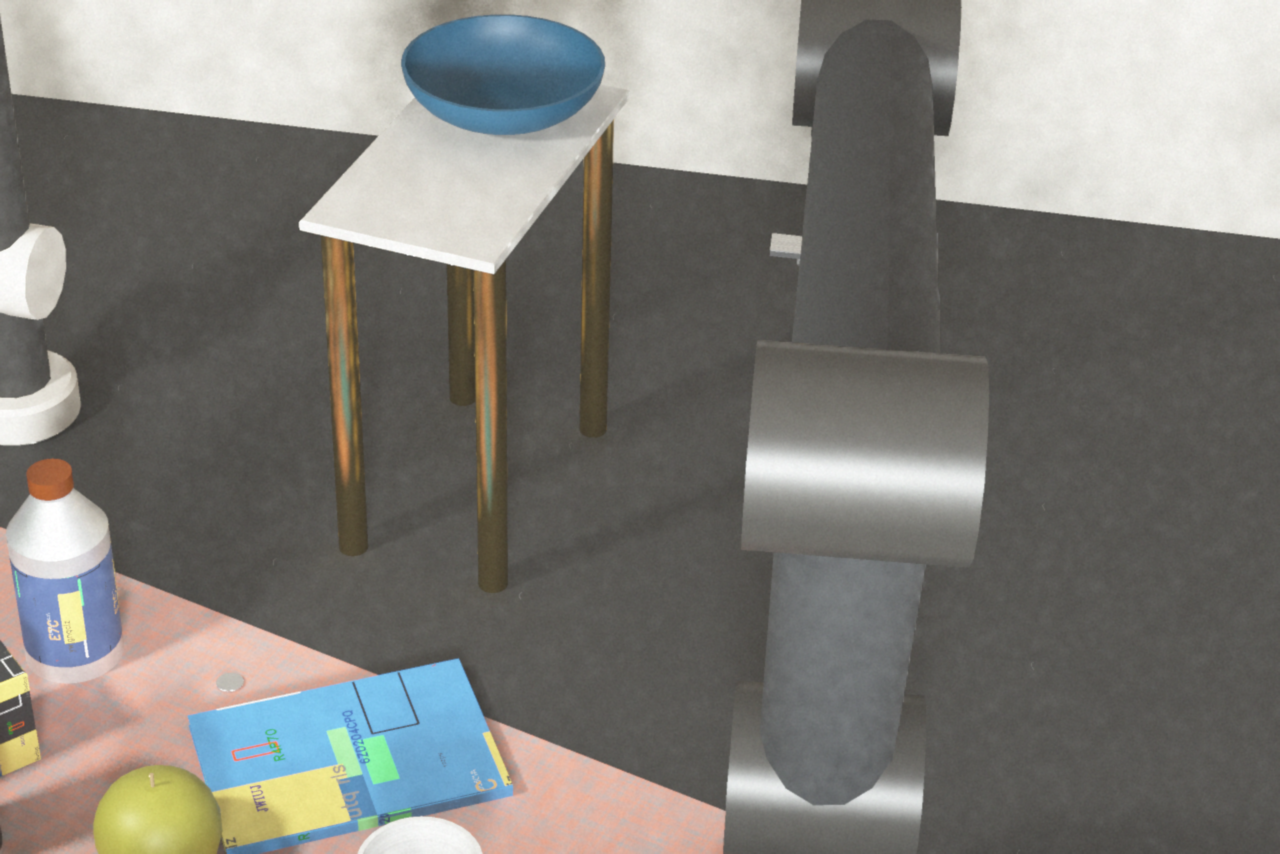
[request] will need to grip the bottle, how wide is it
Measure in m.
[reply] 0.07 m
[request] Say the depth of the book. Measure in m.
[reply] 1.66 m
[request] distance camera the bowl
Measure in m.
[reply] 1.83 m
